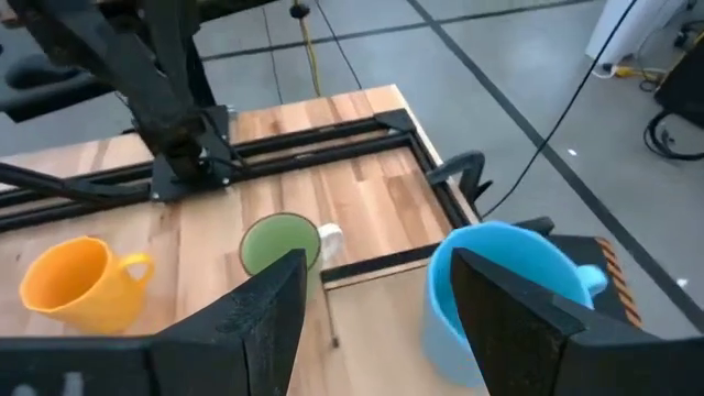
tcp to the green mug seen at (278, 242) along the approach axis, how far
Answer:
The green mug seen at (278, 242) is 276 mm ahead.
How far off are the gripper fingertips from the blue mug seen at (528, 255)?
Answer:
Distance is 158 mm.
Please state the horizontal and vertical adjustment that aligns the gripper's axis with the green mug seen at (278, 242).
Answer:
The in-plane displacement from the gripper axis to the green mug seen at (278, 242) amounts to 94 mm left and 136 mm down.
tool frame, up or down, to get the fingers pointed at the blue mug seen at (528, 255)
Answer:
For pointing at the blue mug seen at (528, 255), the required vertical shift in gripper coordinates is down.
